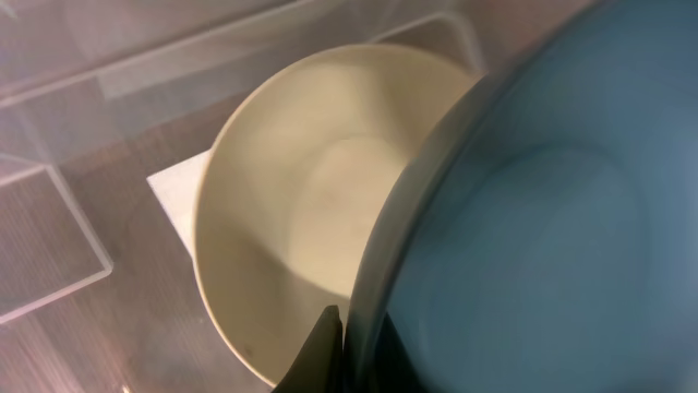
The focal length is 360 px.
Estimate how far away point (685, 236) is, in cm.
15.1
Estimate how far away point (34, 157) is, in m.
0.201
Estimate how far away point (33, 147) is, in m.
0.201
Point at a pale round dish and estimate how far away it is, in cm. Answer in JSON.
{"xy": [319, 142], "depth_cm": 22.7}
